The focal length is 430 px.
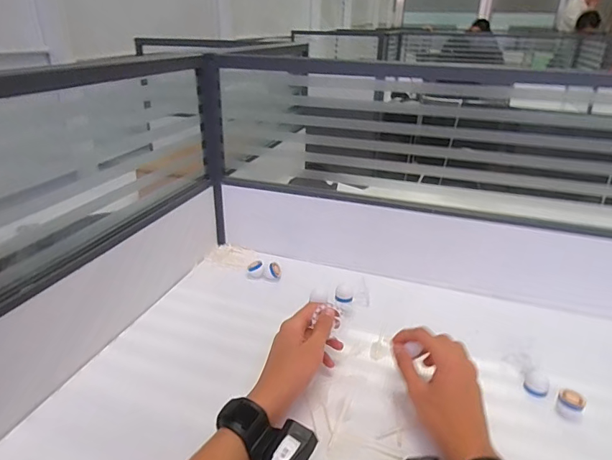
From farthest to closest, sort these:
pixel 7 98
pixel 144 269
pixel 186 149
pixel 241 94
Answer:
pixel 241 94 → pixel 186 149 → pixel 144 269 → pixel 7 98

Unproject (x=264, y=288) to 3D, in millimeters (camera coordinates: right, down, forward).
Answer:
(-70, 99, 724)

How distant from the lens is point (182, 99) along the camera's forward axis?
2.236 feet

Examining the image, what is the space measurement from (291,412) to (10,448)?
0.300m

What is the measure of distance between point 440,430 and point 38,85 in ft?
1.741

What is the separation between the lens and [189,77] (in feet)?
2.231

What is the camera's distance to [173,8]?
1661 mm

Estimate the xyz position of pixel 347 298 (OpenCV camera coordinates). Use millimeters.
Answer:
(61, 102, 633)

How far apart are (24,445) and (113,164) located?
352mm

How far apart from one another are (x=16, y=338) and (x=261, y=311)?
34.8cm

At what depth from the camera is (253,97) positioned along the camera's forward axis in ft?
2.761

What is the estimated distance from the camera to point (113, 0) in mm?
1355

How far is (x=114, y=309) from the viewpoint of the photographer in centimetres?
58.5

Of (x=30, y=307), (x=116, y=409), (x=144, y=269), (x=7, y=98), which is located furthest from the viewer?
(x=144, y=269)

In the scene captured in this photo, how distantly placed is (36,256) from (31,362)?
12.2 cm

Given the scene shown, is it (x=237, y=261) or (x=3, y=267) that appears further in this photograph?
(x=237, y=261)

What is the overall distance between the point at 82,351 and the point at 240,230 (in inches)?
14.25

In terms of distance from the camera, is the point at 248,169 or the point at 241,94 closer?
the point at 241,94

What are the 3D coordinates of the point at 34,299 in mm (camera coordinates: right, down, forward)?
(-295, 75, 465)

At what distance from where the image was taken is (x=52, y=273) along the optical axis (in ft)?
1.594

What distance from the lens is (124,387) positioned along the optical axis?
574mm

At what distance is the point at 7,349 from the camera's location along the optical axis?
45.1 centimetres

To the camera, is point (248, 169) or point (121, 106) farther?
point (248, 169)
